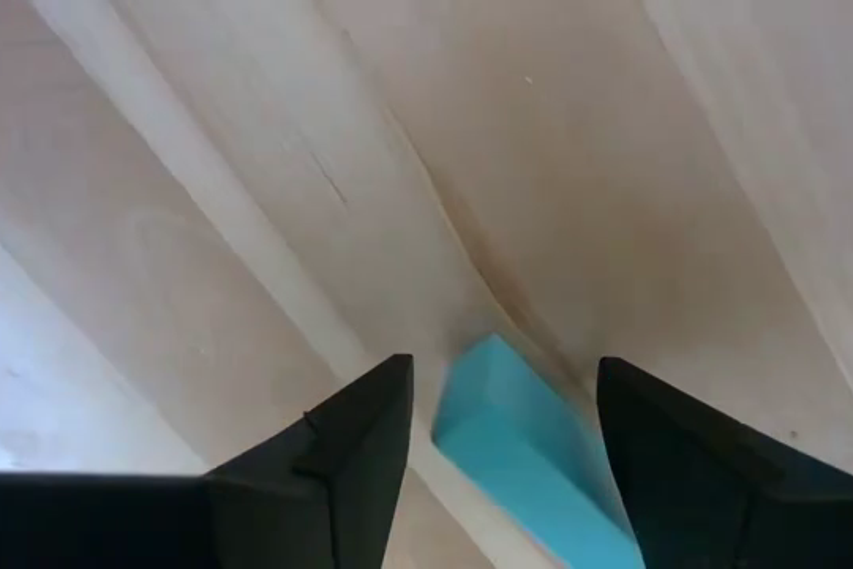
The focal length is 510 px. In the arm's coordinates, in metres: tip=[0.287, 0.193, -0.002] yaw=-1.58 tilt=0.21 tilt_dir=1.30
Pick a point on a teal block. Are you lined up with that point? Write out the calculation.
Teal block: at (523, 451)
Going straight down, the gripper lands at: (508, 378)
Offset right in the image ~ 0.005 m
Offset up in the image ~ -0.004 m
Image right, in the arm's axes = (cos(yaw), sin(yaw)) = (cos(-1.58), sin(-1.58)) = (-0.009, -1.000)
Image up, in the arm's axes = (-sin(yaw), cos(yaw)) = (1.000, -0.009)
Move = offset right * image right + offset up * image up = 0.005 * (-0.009, -1.000) + (-0.004) * (1.000, -0.009) = (-0.004, -0.005) m
Goal = tip + move = (0.287, 0.193) + (-0.004, -0.005) = (0.283, 0.188) m
Length of the move = sqrt((-0.004)**2 + (-0.005)**2) = 0.006 m
Lined up (within 0.02 m)? 0.006 < 0.02, so yes
